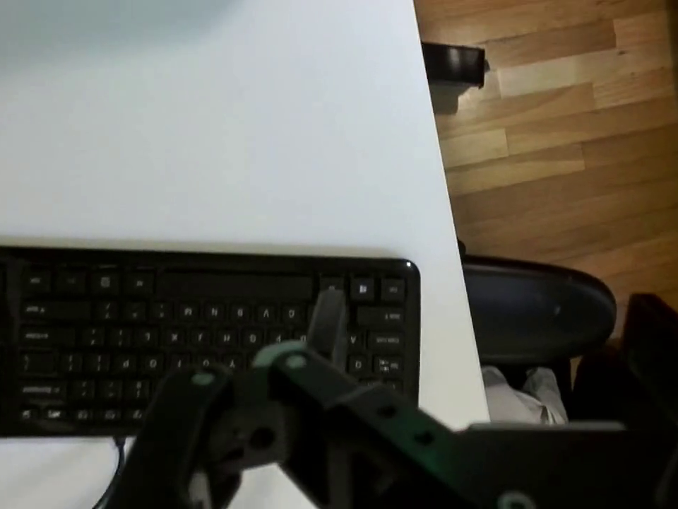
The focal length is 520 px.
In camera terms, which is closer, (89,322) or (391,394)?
(391,394)

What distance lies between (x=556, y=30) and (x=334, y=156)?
921 millimetres

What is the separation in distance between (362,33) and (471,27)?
0.789 metres

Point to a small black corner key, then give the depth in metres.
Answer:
(393, 289), 0.405 metres

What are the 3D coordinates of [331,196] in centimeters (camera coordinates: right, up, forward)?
(-0.5, 4.6, 41.3)

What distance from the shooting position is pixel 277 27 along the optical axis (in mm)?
404

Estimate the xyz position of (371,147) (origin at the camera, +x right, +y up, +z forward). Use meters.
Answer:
(0.026, 0.085, 0.412)

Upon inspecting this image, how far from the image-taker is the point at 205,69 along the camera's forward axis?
0.405 m

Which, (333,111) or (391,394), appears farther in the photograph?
(333,111)

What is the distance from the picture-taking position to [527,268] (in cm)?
47.1

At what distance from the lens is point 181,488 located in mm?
82

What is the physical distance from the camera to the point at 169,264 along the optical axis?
0.401 meters

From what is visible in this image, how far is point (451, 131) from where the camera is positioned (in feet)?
3.606

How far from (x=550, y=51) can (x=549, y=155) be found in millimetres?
224

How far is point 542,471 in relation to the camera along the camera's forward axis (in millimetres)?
82

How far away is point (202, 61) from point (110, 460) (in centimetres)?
31.8

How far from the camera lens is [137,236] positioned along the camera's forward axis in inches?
16.16

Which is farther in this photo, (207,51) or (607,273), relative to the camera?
(607,273)
